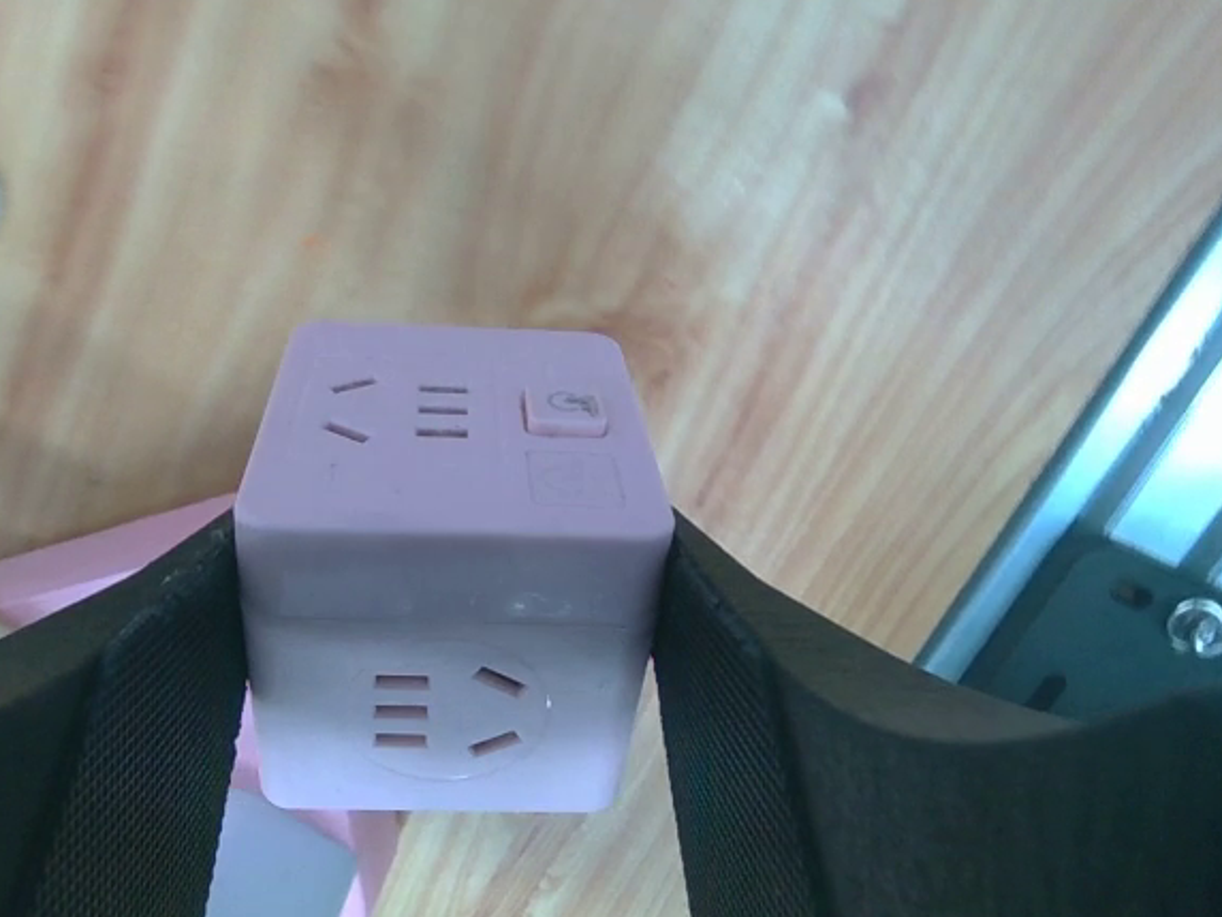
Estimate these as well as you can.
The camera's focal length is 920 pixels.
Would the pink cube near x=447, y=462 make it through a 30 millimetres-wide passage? No
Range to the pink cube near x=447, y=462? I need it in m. 0.130
